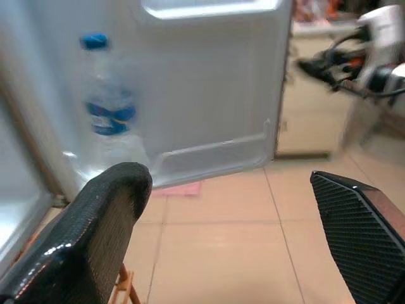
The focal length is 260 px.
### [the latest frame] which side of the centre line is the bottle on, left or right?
left

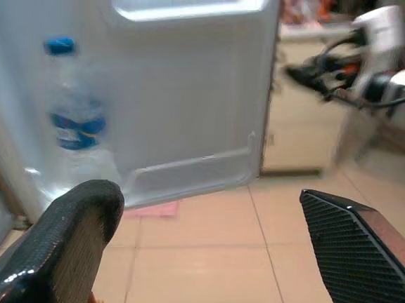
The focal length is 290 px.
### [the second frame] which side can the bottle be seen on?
left

